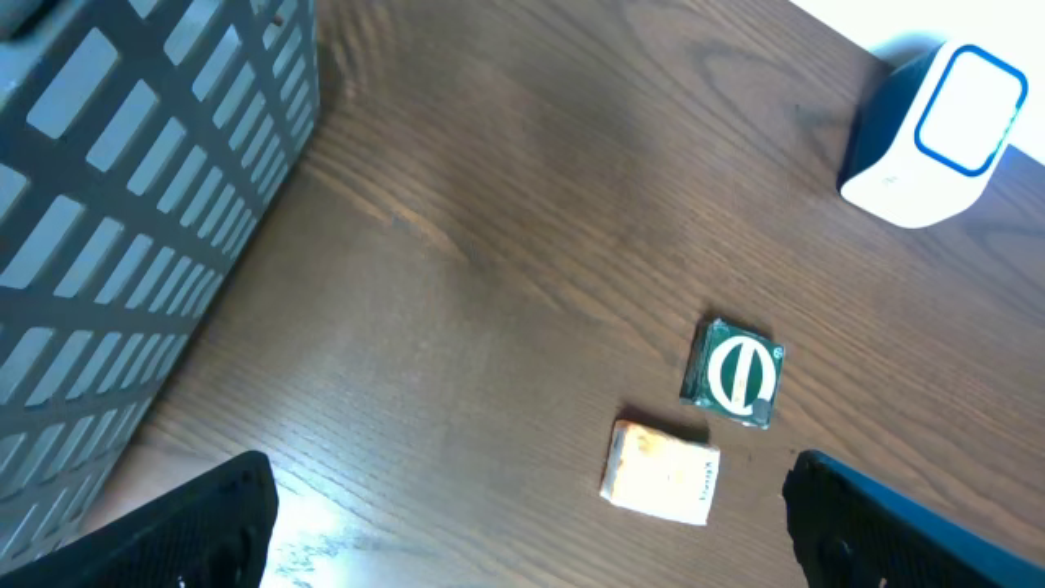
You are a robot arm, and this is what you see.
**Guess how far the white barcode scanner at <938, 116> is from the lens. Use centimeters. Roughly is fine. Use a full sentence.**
From where the picture was taken, the white barcode scanner at <938, 116> is about 40 centimeters away.

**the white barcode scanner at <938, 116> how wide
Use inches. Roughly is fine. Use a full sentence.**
The true width of the white barcode scanner at <938, 116> is 4 inches.

